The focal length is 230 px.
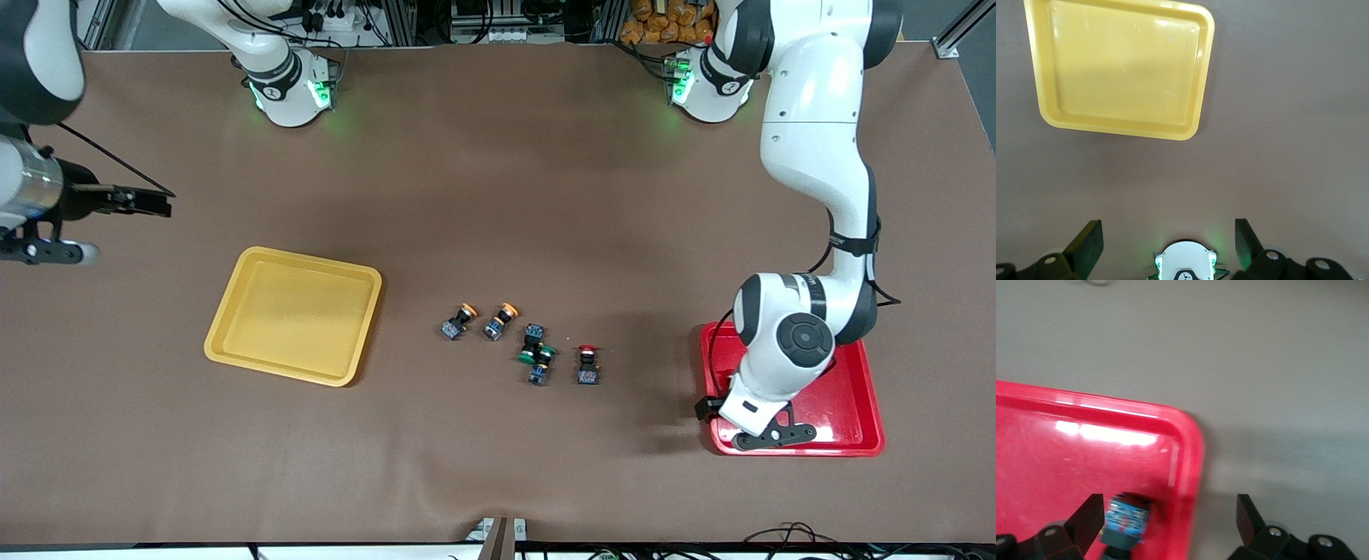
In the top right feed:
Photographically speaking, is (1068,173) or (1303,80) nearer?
(1303,80)

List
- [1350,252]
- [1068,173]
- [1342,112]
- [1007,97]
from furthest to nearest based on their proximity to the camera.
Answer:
1. [1350,252]
2. [1068,173]
3. [1342,112]
4. [1007,97]

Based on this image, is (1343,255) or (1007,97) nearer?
(1007,97)

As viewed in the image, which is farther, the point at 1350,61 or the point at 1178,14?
the point at 1350,61

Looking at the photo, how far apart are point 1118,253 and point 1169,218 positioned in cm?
21.2

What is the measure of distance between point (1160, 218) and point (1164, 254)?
0.130m

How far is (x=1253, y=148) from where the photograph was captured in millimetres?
544

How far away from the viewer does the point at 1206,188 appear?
0.590 metres

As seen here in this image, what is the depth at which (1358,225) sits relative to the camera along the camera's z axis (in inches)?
25.93

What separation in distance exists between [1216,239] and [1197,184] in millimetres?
213

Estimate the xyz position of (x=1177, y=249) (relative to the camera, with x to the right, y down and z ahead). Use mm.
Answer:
(-19, 315, 652)

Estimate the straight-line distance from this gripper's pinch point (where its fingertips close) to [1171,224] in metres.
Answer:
0.510

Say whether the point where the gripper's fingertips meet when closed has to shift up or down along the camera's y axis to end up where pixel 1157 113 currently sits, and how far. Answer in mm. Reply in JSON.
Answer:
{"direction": "up", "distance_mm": 120}

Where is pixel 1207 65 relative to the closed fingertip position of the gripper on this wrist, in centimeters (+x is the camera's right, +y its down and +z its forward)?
(5.7, -20.7, 27.3)

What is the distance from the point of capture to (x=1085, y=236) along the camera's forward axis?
126 mm

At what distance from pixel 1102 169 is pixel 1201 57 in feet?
1.154

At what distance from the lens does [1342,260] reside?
723 mm

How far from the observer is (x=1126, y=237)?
25.88 inches

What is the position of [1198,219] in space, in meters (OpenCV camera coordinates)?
(0.039, 0.220, 0.634)

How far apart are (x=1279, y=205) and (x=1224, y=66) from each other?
40.6 cm

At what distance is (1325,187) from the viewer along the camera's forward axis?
0.597 metres

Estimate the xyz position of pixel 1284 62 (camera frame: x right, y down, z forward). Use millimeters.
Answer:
(206, -161, 461)

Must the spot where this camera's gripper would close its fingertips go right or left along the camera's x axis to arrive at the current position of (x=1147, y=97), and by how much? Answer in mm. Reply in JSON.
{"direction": "left", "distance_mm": 69}

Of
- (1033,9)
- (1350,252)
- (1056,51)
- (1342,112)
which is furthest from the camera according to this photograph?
(1350,252)

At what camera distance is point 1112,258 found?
2.277 ft

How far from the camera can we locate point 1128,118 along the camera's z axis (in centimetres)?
50.8

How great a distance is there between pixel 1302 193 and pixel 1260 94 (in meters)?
0.310
